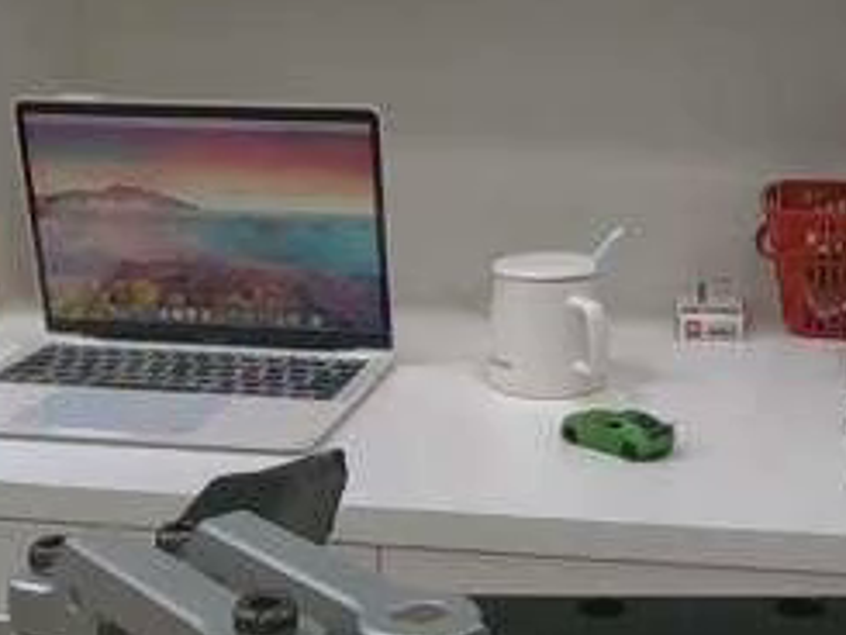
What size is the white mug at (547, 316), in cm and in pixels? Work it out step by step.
Actual size ≈ 10.8 cm
Endpoints: (547, 253), (547, 398)
Size in pixels = 398 − 253 = 145 px
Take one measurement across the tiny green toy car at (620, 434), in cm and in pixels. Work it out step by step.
Actual size ≈ 7.5 cm
Endpoints: (563, 429), (670, 439)
Size in pixels = √((670 − 563)² + (439 − 429)²) = 107 px
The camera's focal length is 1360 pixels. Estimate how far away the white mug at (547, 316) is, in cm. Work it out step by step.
Depth = focal length × actual size ÷ size in pixels = 1360 × 10.8 ÷ 145 = 101.3 cm
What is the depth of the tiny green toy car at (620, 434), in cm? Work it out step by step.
Depth = focal length × actual size ÷ size in pixels = 1360 × 7.5 ÷ 107 = 95.3 cm
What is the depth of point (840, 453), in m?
0.91
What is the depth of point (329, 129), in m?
0.90
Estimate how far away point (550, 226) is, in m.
1.37
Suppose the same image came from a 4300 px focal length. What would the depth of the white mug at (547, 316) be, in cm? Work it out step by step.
Depth = focal length × actual size ÷ size in pixels = 4300 × 10.8 ÷ 145 = 320.3 cm
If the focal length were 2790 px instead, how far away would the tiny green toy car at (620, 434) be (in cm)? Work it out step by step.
Depth = focal length × actual size ÷ size in pixels = 2790 × 7.5 ÷ 107 = 195.6 cm
